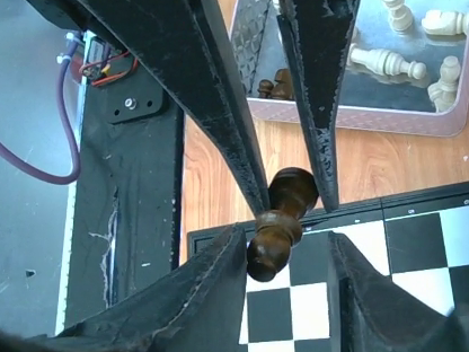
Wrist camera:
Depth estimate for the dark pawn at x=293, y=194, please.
156 mm
